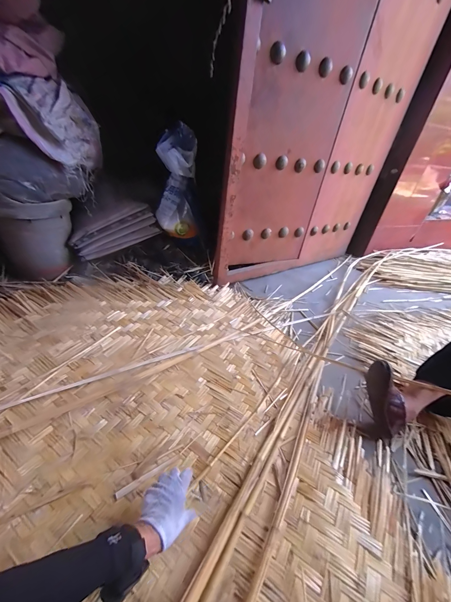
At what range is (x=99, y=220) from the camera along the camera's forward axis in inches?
44.85

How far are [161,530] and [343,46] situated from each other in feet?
5.182

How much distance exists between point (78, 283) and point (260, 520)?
3.735ft

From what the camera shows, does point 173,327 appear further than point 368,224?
No

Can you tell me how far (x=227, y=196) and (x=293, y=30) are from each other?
1.953 ft

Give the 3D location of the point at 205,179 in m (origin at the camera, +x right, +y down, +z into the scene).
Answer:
(-0.098, -0.606, 1.211)

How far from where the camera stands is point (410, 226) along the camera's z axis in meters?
1.854

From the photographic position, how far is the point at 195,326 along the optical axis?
995 millimetres

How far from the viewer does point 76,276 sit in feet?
3.885

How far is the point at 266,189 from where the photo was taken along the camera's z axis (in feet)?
3.924

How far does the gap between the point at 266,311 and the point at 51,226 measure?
1026mm

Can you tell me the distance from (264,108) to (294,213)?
0.527 m

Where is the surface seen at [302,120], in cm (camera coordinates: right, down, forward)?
(33.7, -78.8, 105.6)

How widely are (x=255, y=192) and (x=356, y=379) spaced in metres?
0.932

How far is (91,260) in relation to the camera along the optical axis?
1.209 m

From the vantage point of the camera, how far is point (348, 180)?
4.575 ft

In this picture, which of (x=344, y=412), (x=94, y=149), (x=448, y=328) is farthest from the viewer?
(x=448, y=328)

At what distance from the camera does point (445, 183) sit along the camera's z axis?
165.9 centimetres

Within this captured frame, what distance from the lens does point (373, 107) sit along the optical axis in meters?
1.181

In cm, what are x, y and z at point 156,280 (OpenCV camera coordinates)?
(-34.3, -10.4, 121.1)

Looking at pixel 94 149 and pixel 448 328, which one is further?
pixel 448 328

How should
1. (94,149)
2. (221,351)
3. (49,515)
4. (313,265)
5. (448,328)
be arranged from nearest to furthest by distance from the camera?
(49,515), (221,351), (94,149), (448,328), (313,265)

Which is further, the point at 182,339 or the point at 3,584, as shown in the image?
the point at 182,339
